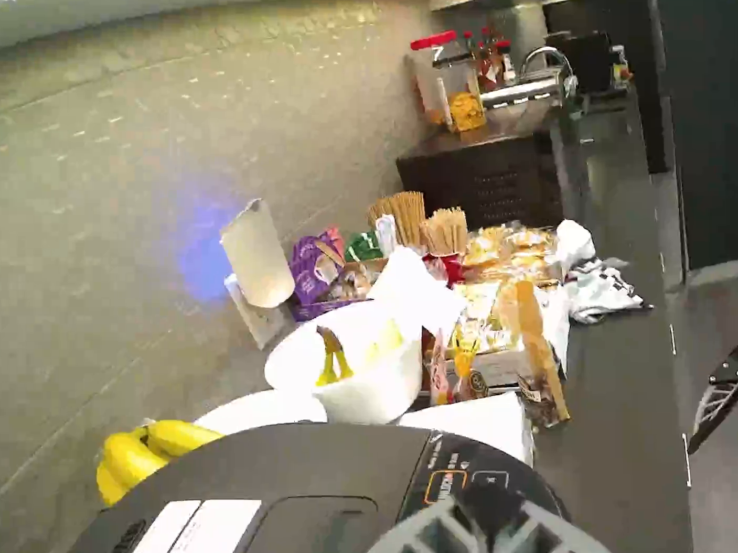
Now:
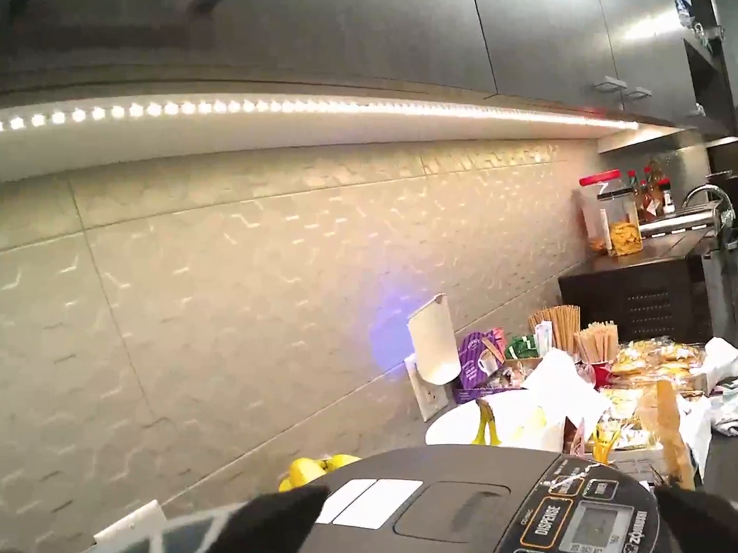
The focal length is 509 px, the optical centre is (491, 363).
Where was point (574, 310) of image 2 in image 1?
[417, 197]
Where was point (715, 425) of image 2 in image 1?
[572, 315]
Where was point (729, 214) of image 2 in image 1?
[572, 80]
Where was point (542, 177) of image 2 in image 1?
[367, 41]
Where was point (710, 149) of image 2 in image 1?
[546, 7]
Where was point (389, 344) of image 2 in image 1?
[202, 266]
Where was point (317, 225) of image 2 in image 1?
[84, 131]
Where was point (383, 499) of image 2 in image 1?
[214, 536]
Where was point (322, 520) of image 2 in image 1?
out of view
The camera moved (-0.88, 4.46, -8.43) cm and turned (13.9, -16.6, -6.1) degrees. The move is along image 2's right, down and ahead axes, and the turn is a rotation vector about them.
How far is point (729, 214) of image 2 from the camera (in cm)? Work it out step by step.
In image 1: (572, 80)
Lens distortion: too large to triangulate
Depth by eye: about 170.1 cm
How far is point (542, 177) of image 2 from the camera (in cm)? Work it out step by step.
In image 1: (367, 41)
Lens distortion: too large to triangulate
Depth by eye: about 136.1 cm
